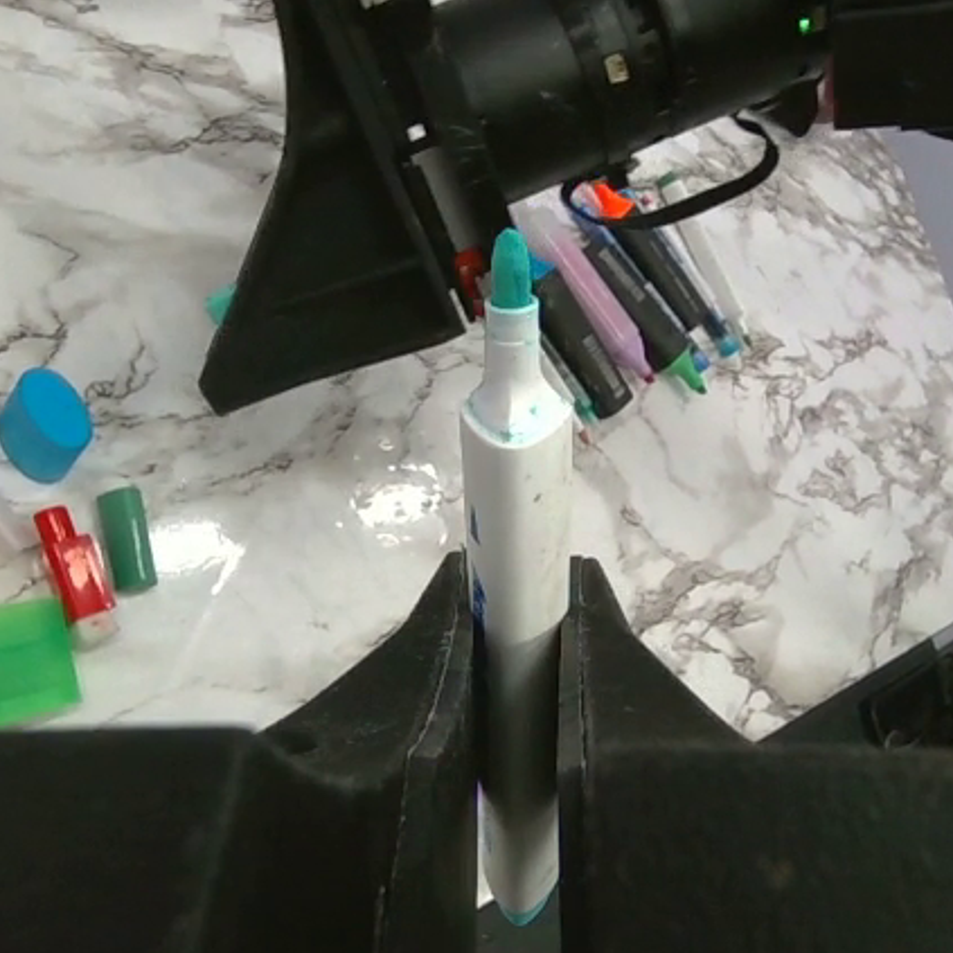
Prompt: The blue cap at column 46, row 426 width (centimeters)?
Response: 2.5 cm or so.

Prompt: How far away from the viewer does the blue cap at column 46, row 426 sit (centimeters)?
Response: The blue cap at column 46, row 426 sits about 23.9 cm away.

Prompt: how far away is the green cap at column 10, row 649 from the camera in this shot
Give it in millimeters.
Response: 234 mm.

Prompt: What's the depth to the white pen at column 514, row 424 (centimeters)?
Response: Close to 9.2 cm.

